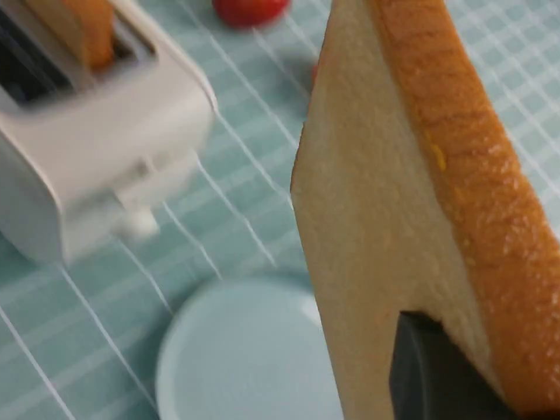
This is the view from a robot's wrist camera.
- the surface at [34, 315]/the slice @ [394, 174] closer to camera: The slice @ [394, 174].
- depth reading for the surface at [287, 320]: 43.3 cm.
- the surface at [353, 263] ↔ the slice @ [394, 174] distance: 4.0 cm.
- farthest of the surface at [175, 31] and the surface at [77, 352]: The surface at [175, 31].
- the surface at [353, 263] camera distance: 14.8 cm.
